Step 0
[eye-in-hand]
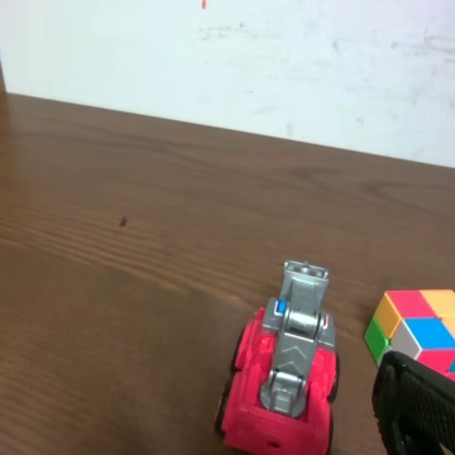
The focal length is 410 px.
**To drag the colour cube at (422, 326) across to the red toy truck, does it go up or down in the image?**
Down

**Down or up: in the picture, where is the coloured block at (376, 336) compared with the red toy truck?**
Up

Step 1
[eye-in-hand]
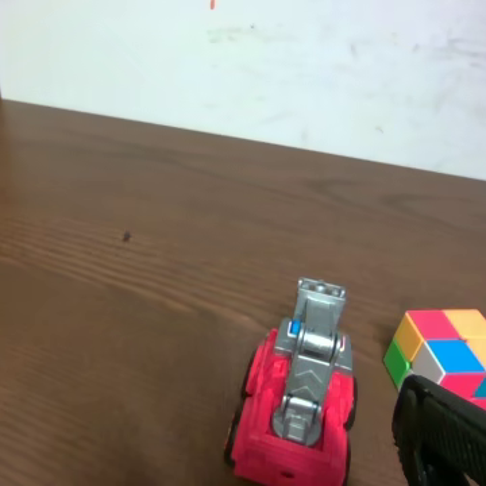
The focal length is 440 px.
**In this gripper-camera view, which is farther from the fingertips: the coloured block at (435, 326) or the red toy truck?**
The coloured block

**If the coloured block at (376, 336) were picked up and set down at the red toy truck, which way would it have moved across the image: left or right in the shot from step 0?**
Left

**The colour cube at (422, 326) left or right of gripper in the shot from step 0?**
Right

